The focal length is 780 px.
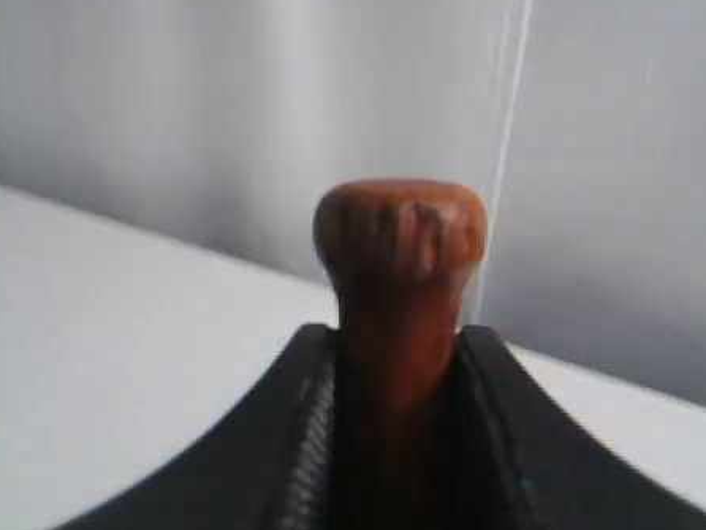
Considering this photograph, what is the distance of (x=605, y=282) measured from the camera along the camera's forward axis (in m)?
0.71

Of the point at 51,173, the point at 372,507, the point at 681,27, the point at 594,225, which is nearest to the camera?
the point at 372,507

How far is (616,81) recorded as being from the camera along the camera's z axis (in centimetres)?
61.7

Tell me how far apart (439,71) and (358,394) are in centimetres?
59.1

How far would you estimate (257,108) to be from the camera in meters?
0.75

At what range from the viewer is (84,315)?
69.6 cm

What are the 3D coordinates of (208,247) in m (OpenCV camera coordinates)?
(-0.156, -0.019, 0.852)

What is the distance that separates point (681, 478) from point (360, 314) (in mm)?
507

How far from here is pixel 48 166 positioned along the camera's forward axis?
89.1 cm

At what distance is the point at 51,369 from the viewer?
24.79 inches

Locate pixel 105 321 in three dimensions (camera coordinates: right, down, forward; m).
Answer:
(-0.212, 0.048, 0.687)

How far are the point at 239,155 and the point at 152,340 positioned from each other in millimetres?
217

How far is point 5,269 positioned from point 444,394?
0.73 meters

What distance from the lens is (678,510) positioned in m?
0.07

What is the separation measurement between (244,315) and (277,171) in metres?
0.16

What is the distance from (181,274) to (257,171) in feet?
0.41

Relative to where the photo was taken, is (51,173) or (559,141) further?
(51,173)

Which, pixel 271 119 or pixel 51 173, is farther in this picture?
pixel 51 173

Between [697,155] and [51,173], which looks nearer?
[697,155]

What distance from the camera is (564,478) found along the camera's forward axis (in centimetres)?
7.7

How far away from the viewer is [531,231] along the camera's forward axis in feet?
2.36

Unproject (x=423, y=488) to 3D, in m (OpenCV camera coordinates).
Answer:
(0.010, 0.031, 0.113)

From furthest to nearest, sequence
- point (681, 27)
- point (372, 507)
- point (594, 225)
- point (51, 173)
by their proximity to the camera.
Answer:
point (51, 173)
point (594, 225)
point (681, 27)
point (372, 507)
